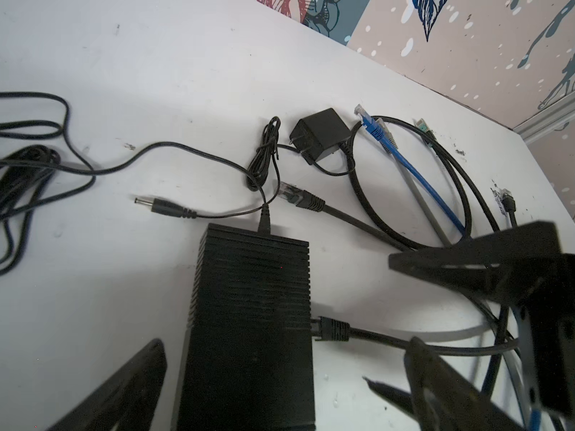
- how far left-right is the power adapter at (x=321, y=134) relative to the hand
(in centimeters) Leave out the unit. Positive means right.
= 3.7
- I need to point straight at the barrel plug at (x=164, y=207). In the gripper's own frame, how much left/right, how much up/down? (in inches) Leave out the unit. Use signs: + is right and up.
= [-2.9, 0.9]
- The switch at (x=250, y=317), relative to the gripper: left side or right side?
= left
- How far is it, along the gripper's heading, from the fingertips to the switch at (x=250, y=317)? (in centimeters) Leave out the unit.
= 2.8
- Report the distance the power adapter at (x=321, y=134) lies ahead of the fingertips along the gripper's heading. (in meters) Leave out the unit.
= 0.162
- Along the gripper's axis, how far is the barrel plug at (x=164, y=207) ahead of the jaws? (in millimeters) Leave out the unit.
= 75
